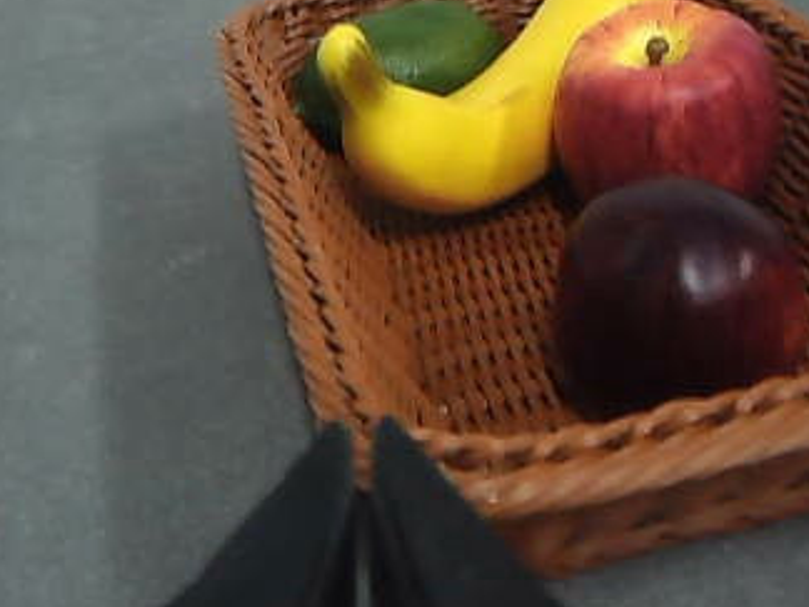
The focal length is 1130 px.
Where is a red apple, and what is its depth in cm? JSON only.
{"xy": [670, 81], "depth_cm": 33.3}
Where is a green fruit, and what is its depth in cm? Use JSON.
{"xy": [435, 43], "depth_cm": 41.7}
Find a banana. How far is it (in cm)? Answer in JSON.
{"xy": [458, 153], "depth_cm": 35.9}
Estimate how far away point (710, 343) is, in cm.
26.6
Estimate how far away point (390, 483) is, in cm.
10.4
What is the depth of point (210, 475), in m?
0.313
